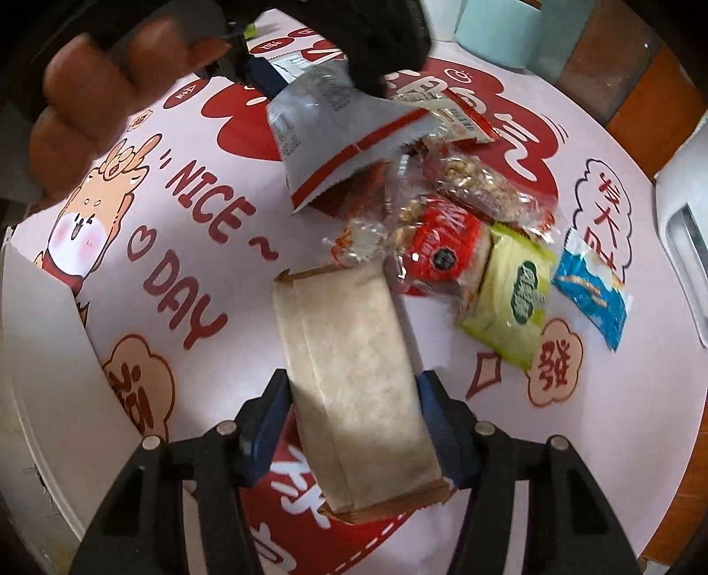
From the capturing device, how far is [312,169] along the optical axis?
0.129 metres

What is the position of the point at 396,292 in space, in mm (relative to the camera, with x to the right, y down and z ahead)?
(21, -6, 137)

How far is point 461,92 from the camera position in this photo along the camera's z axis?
188mm

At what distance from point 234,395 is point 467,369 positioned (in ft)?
0.395

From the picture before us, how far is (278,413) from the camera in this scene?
0.306ft

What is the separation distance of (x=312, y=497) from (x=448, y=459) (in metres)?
0.080

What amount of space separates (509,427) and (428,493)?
0.189ft

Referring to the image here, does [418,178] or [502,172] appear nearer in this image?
[418,178]

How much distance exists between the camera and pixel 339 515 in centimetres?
9.6

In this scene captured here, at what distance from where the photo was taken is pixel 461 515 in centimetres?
10.6

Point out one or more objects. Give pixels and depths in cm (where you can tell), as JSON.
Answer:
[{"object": "light green packet", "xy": [509, 300], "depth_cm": 12.0}, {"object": "red-labelled clear packet", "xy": [442, 252]}, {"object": "long tan wafer pack", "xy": [354, 380], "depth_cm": 11.6}, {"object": "blue packet", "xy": [588, 287]}]

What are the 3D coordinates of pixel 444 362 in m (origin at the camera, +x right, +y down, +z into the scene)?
(0.045, 0.029, 0.128)

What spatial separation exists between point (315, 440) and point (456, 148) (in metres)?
0.200

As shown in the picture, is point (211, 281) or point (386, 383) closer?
point (386, 383)

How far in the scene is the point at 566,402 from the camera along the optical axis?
12.1 cm

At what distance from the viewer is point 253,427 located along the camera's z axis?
0.076 m

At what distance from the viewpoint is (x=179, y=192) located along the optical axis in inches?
6.10

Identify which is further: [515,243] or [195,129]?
[195,129]
